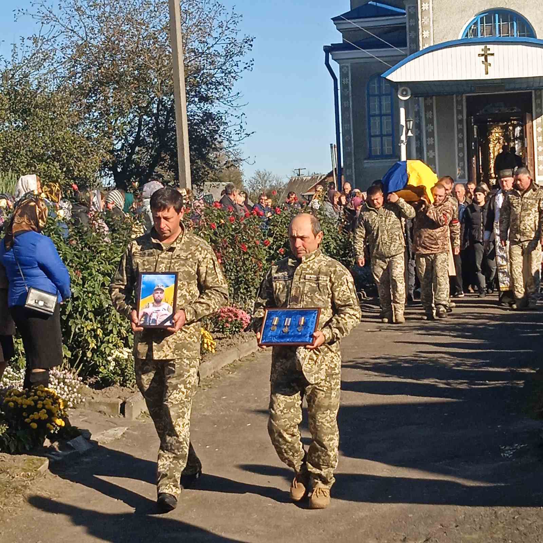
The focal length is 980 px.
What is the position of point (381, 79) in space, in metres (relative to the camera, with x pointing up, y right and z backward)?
(5.69, 3.25, -29.03)

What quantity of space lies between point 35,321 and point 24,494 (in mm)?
1945

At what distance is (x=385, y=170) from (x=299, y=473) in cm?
2258

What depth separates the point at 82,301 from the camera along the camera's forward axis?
9.37 m

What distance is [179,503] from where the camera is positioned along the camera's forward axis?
648cm

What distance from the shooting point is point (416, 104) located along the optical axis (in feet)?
81.9

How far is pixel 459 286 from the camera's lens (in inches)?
678

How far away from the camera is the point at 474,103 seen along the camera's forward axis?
80.4 ft

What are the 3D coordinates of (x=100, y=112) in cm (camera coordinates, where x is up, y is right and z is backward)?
(404, -432, -2483)

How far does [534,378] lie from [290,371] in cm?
411

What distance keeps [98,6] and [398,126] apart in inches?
322

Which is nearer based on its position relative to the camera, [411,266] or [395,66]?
[411,266]

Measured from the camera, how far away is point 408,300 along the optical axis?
16.6 metres

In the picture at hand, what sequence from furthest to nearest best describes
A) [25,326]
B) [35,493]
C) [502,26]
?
[502,26]
[25,326]
[35,493]

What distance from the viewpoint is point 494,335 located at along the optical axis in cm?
1271

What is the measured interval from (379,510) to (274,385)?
1.03 meters

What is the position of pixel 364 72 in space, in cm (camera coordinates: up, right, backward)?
(587, 276, -2889)

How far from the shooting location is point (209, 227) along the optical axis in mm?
12438

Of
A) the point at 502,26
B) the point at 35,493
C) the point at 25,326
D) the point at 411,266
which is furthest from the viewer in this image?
the point at 502,26

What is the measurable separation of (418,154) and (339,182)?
488cm

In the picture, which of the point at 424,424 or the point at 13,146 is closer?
the point at 424,424

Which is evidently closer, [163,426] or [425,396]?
[163,426]

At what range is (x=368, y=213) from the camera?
46.3ft
